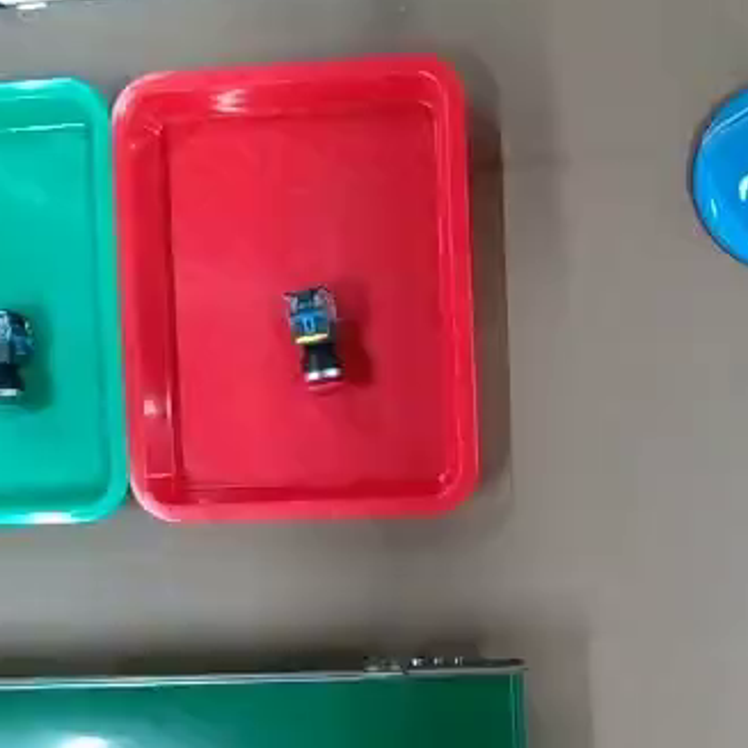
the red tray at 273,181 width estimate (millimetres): 260
